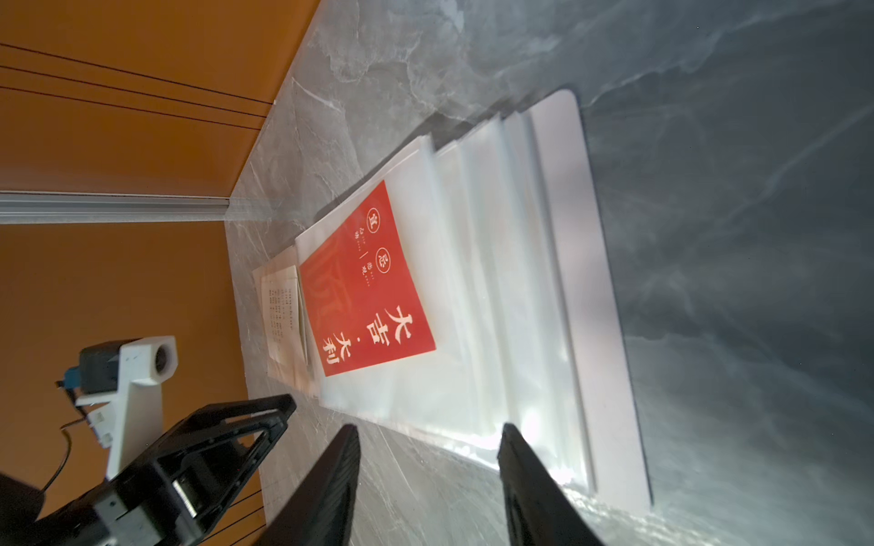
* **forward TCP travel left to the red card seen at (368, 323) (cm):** 10.5
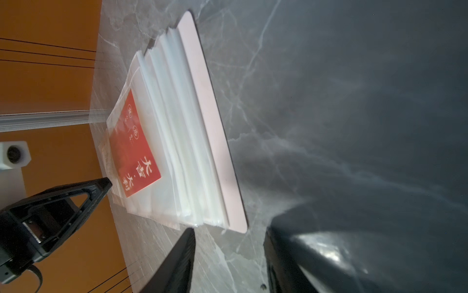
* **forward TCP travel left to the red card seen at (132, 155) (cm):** 12.0
